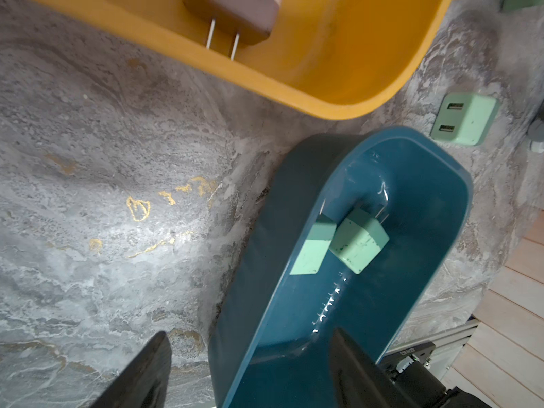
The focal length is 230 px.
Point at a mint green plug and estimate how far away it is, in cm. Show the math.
Pixel: (361, 238)
Opposite edges: (340, 259), (376, 219)
Apparent size = sqrt((376 - 340)**2 + (259 - 219)**2) = 54 px
Physical size ~ 4.5 cm
Depth = focal length * physical size / apparent size = 230 * 4.5 / 54 = 19.2 cm
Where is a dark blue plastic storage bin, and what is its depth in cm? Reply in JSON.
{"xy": [388, 169], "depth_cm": 19.7}
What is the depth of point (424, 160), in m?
0.162
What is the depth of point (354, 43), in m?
0.132
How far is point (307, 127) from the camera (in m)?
0.168
